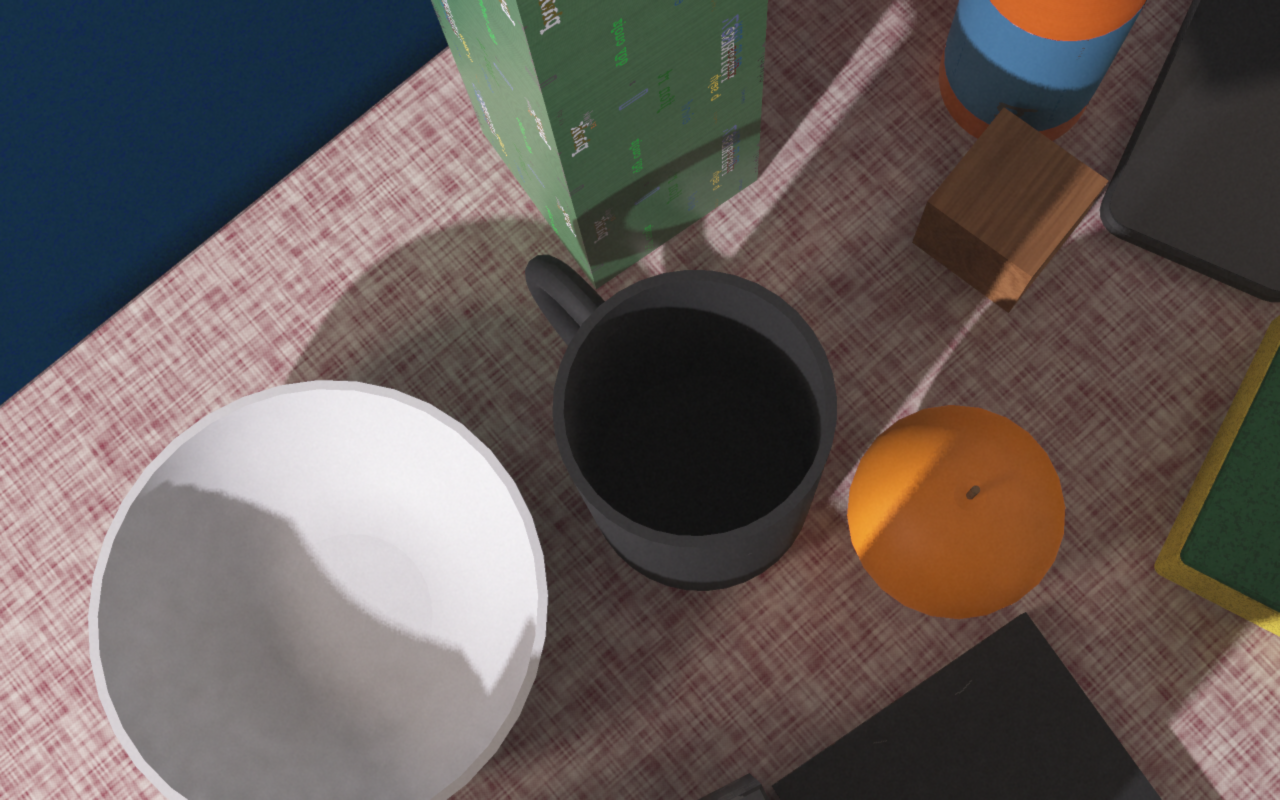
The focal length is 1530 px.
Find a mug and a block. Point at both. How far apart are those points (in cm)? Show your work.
Mug: at (689, 418), depth ≈ 51.6 cm
Block: at (1007, 209), depth ≈ 48.8 cm
Gap in the image plane ≈ 12.1 cm
Depth gap = 51.6 - 48.8 = 2.8 cm
Distance = √(gap in the image plane² + depth gap²) = √(12.1² + 2.8²) = 12.4 cm
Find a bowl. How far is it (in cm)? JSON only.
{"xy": [318, 602], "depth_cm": 50.9}
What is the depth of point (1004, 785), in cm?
47.8
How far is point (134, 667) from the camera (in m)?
0.48
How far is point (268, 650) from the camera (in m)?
0.51
